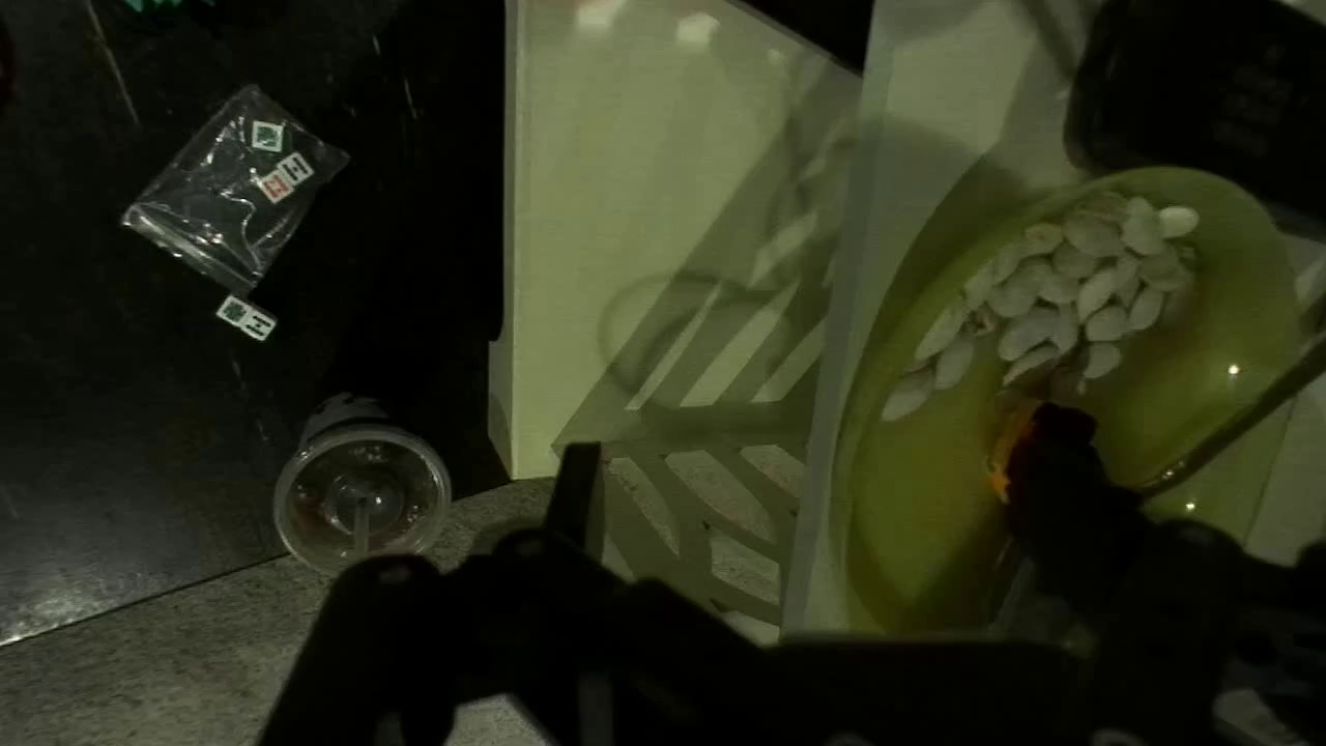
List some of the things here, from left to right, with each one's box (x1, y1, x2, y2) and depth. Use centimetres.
- clear plastic zip bag: [121, 85, 349, 295], 49.2 cm
- yellow-green plate: [834, 168, 1301, 633], 23.8 cm
- white pumpkin seed: [881, 369, 934, 422], 21.1 cm
- white pumpkin seed: [914, 304, 968, 360], 20.4 cm
- white pumpkin seed: [934, 335, 975, 391], 21.4 cm
- white pumpkin seed: [963, 262, 996, 310], 20.4 cm
- white pumpkin seed: [987, 282, 1037, 318], 21.3 cm
- white pumpkin seed: [993, 241, 1025, 285], 20.5 cm
- white pumpkin seed: [998, 307, 1059, 362], 22.1 cm
- white pumpkin seed: [1003, 344, 1058, 386], 22.6 cm
- white pumpkin seed: [1024, 223, 1064, 257], 20.9 cm
- white pumpkin seed: [1050, 304, 1079, 354], 22.8 cm
- white pumpkin seed: [1051, 243, 1099, 280], 21.6 cm
- white pumpkin seed: [1063, 213, 1124, 257], 21.7 cm
- white pumpkin seed: [1076, 267, 1116, 319], 22.4 cm
- white pumpkin seed: [1082, 343, 1122, 379], 23.8 cm
- white pumpkin seed: [1084, 305, 1128, 342], 23.3 cm
- white pumpkin seed: [1121, 198, 1164, 256], 22.3 cm
- white pumpkin seed: [1128, 286, 1164, 332], 23.8 cm
- white pumpkin seed: [1158, 205, 1200, 238], 22.8 cm

